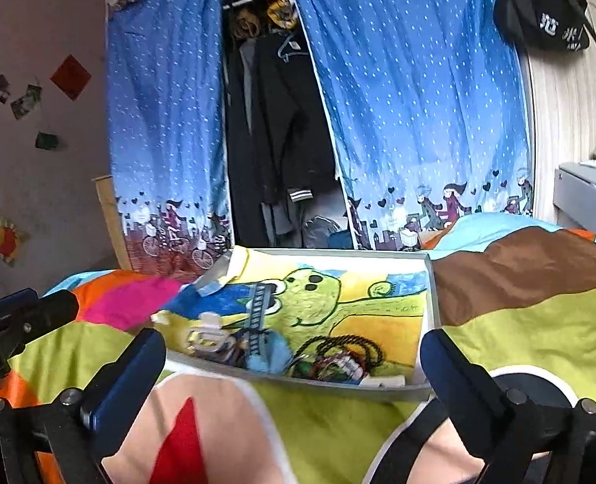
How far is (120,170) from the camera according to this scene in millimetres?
1164

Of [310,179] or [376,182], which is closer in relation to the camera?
[376,182]

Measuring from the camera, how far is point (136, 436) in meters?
0.280

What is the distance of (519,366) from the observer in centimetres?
25.4

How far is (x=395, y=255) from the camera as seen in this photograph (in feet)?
1.506

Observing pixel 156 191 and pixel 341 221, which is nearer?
pixel 156 191

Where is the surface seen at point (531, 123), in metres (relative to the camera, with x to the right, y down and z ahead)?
(0.773, -0.393, 0.733)

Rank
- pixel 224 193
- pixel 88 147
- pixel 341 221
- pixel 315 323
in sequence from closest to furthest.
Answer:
pixel 315 323, pixel 224 193, pixel 341 221, pixel 88 147

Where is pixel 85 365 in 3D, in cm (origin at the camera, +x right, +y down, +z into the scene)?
(-36.8, 21.4, 40.4)

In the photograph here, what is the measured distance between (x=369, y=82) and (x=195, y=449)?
3.237ft

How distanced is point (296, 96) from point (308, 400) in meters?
0.934

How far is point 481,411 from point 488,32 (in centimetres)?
103.9

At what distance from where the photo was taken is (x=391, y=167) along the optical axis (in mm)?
914

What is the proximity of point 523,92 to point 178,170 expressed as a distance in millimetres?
1262

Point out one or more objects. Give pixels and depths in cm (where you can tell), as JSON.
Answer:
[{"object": "colourful bedspread", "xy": [572, 336]}, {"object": "shallow white tray", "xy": [434, 296], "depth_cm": 36.2}, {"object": "dark strap", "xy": [259, 321]}, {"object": "small white clip box", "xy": [207, 333], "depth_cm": 36.2}]

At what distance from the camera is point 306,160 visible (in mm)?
1056

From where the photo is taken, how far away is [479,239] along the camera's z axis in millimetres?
487

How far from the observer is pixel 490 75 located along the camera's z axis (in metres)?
0.663
